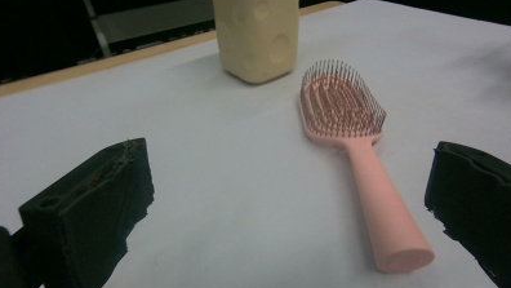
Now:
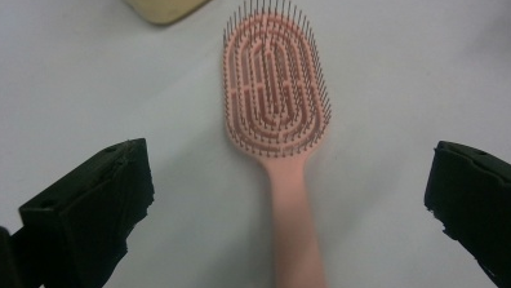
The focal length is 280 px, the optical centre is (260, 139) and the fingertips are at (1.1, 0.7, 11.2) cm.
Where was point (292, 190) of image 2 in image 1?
[368, 155]
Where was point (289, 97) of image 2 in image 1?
[351, 115]
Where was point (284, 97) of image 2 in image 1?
[348, 115]
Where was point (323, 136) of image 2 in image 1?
[381, 133]
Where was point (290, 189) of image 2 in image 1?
[367, 155]
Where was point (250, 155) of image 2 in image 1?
[329, 139]
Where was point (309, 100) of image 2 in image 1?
[366, 117]
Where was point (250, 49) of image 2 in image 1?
[321, 90]
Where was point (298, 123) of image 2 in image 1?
[361, 126]
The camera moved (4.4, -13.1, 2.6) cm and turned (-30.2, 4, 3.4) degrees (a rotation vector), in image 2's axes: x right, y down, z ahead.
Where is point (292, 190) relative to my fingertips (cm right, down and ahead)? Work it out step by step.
In image 1: (368, 155)
Lens distortion: small
Corrected for the turn = (368, 155) rotated by (30.2, -4, -3.4) degrees = (354, -9)
Shift in y = -9 - 190 = -199 px
Pixels from centre = -9 - 139 = -148 px
Depth = (focal length * move down - pixels from centre * move ahead) / shift = (280 * (-13.1) - (-148) * 2.6) / (-199) = (-3668 - (-384.8)) / (-199) = -3283.2 / (-199) = 16.5 cm
Right of the camera = (x - centre x) * depth / focal length = (292 - 260) * 16.5 / 280 = 1.9 cm
Down from the camera = (y - centre y) * depth / focal length = (190 - 139) * 16.5 / 280 = 3.0 cm
From the fingertips = (right, down, depth) - fingertips = (1.9, 3.0, 16.5) - (1.1, 0.7, 11.2) = (0.8, 2.3, 5.3) cm
Would the fingertips close on that exact spot? no
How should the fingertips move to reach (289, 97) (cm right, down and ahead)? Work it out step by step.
In image 1: (351, 115)
Lens distortion: small
Corrected for the turn = (351, 115) rotated by (30.2, -4, -3.4) degrees = (340, -62)
Shift in y = -62 - 97 = -159 px
Pixels from centre = -62 - 139 = -201 px
Depth = (focal length * move down - pixels from centre * move ahead) / shift = (280 * (-13.1) - (-201) * 2.6) / (-159) = (-3668 - (-522.6)) / (-159) = -3145.4 / (-159) = 19.8 cm
Right of the camera = (x - centre x) * depth / focal length = (289 - 260) * 19.8 / 280 = 2.1 cm
Down from the camera = (y - centre y) * depth / focal length = (97 - 139) * 19.8 / 280 = -3.0 cm
From the fingertips = (right, down, depth) - fingertips = (2.1, -3.0, 19.8) - (1.1, 0.7, 11.2) = (1.0, -3.7, 8.6) cm
Would the fingertips close on that exact spot? no
